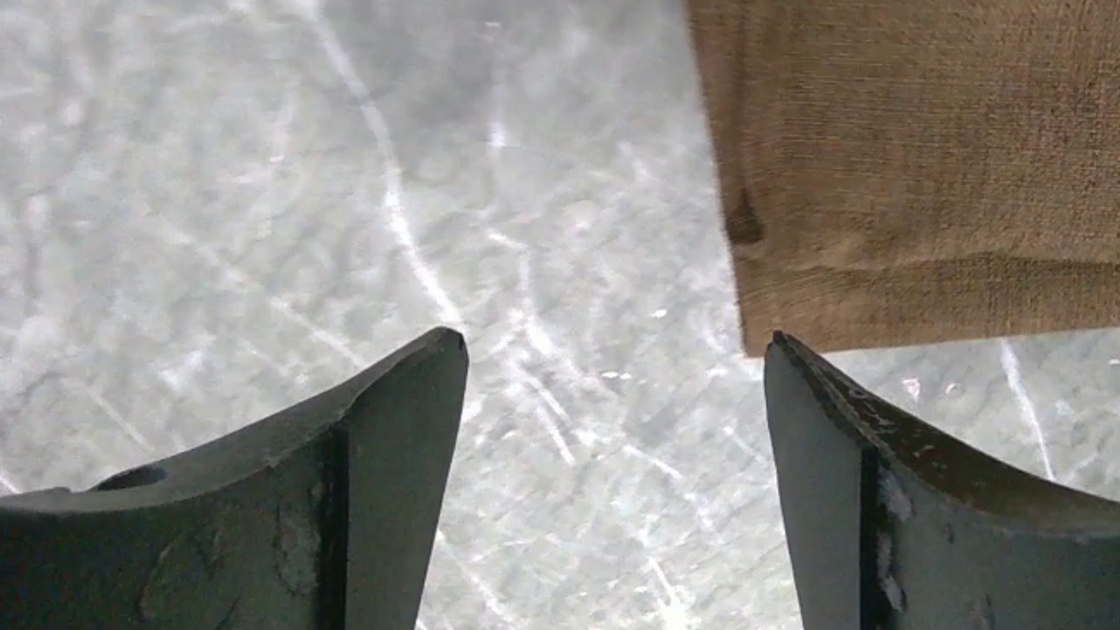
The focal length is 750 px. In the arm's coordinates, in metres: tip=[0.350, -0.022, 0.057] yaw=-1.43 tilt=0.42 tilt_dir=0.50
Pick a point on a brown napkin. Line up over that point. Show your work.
Brown napkin: pixel (1038, 28)
Where the gripper would land: (648, 236)
Offset right in the image ≈ 0.081 m
Offset up in the image ≈ 0.056 m
Image right, in the arm's axes = (cos(yaw), sin(yaw)) = (cos(-1.43), sin(-1.43)) = (0.140, -0.990)
Image up, in the arm's axes = (-sin(yaw), cos(yaw)) = (0.990, 0.140)
Move = offset right × image right + offset up × image up = 0.081 × (0.140, -0.990) + 0.056 × (0.990, 0.140) = (0.067, -0.072) m
New position = tip + move = (0.350, -0.022) + (0.067, -0.072) = (0.417, -0.094) m
Distance to move = √(0.067² + (-0.072)²) = 0.098 m
Already lined up (within 0.02 m)? 0.098 ≥ 0.02, so no
